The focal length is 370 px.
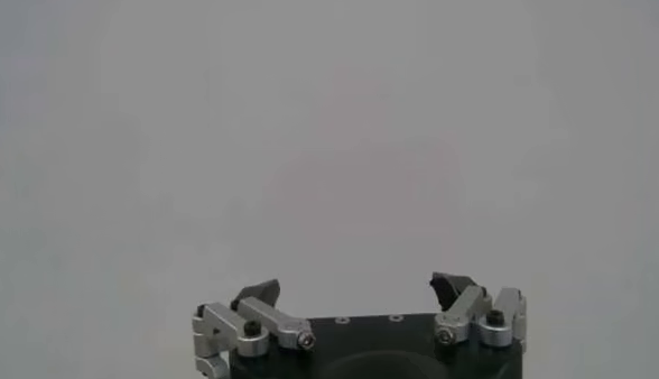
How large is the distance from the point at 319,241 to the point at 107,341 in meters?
0.316

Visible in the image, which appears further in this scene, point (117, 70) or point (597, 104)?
point (117, 70)

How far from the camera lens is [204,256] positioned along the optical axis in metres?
0.414

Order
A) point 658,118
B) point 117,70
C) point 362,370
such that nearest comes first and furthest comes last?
point 362,370 → point 658,118 → point 117,70

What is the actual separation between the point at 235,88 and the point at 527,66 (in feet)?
0.904

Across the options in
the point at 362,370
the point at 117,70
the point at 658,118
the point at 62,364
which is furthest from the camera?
the point at 62,364

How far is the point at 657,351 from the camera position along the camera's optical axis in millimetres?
329

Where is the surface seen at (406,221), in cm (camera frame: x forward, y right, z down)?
(35.0, 7.3, 3.0)

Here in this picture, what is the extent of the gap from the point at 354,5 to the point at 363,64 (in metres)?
0.055

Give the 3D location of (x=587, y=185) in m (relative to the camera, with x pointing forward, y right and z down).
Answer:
(0.326, 0.232, -0.003)

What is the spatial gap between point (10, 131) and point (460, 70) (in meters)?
0.515

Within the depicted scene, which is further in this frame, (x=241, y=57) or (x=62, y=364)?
(x=62, y=364)

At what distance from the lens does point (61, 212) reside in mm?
453

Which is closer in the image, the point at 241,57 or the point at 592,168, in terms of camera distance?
the point at 592,168

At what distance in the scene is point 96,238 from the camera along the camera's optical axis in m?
0.447

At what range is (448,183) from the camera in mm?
341

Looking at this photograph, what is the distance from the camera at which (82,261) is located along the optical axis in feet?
1.499

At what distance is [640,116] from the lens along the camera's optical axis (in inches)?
12.28

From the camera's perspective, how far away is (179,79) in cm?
39.5

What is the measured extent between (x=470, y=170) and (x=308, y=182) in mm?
154

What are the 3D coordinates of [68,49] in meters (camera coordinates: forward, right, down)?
(0.422, -0.291, -0.156)

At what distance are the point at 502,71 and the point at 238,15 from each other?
25.8cm

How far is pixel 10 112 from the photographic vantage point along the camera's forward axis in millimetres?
448
